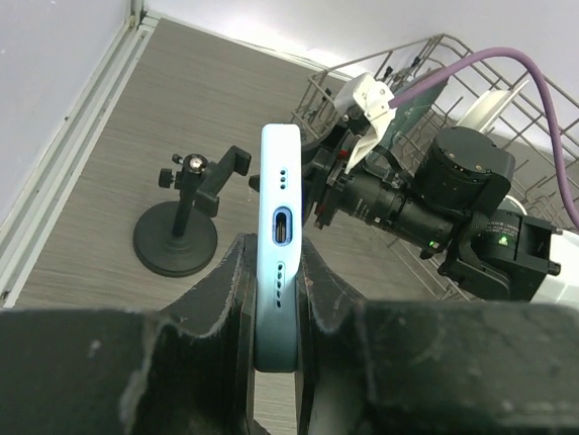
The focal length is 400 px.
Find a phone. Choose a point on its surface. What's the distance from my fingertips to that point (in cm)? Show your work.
Where the fingertips would meet: pixel (273, 243), depth: about 14.9 cm
Phone: pixel (280, 169), depth: about 11.5 cm
Ahead = object depth - fingertip depth = 11.5 - 14.9 = -3.4 cm
Right of the fingertips: about 0.3 cm
Down from the fingertips: about -2.5 cm
Distance = sqrt(ahead^2 + right^2 + down^2) = sqrt((-3.4)^2 + 0.3^2 + (-2.5)^2) = 4.2 cm
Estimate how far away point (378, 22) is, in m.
0.82
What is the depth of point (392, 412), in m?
0.03
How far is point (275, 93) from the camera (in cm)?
78.5
